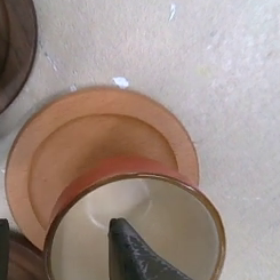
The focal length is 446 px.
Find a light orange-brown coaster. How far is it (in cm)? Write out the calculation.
Pixel: (89, 133)
Edge pixels: (5, 189), (179, 121)
Span in pixels = √((179 − 5)² + (189 − 121)²) = 187 px
Real span ≈ 8.5 cm
Depth = focal length × real span ÷ span in pixels = 446 × 8.5 ÷ 187 = 20.3 cm
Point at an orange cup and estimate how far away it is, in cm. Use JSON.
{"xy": [169, 219], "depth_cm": 20.1}
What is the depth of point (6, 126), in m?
0.20
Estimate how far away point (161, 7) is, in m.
0.19
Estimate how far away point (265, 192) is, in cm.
22.1
